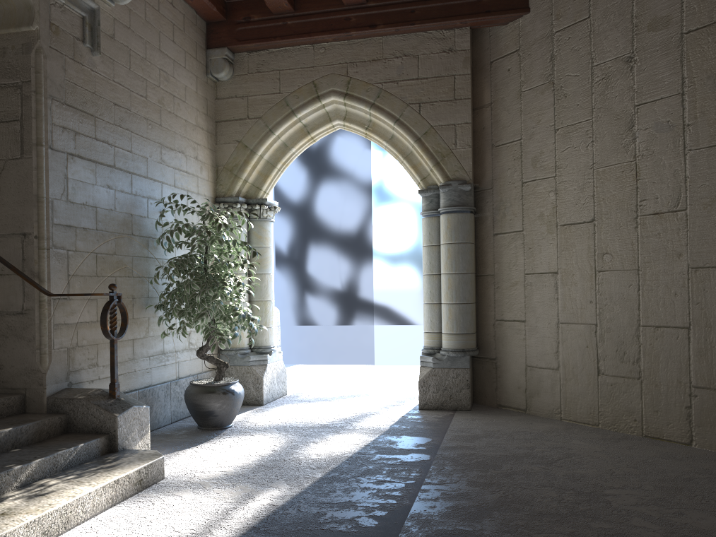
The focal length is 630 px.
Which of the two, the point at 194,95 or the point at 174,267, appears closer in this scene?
the point at 174,267

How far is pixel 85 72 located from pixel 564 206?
3157mm

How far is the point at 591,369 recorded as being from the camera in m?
4.12

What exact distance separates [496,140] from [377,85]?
1.04 m

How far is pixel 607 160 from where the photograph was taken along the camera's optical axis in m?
4.06

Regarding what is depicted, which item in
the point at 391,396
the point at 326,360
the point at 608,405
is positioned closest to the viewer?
the point at 608,405

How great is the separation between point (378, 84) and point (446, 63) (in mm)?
547

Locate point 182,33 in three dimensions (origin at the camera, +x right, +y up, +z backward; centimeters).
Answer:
(-133, 178, -485)

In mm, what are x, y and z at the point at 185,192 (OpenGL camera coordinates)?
(-1312, 576, -4799)

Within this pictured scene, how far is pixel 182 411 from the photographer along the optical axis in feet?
15.1

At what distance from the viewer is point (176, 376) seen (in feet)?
15.0

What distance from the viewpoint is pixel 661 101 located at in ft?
12.3

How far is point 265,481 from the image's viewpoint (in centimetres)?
300

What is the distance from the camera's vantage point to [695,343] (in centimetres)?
354

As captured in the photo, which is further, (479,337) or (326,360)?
(326,360)

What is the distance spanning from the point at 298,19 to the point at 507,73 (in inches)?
66.5

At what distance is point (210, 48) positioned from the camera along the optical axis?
17.1 feet

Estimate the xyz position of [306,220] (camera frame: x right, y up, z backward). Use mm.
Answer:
(-581, 543, -7085)

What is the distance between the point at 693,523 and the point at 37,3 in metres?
3.92

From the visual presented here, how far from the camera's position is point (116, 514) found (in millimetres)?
2573

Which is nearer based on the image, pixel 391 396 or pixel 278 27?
pixel 278 27

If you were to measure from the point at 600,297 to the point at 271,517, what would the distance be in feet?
8.62

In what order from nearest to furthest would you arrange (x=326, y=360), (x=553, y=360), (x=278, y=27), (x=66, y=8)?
(x=66, y=8), (x=553, y=360), (x=278, y=27), (x=326, y=360)
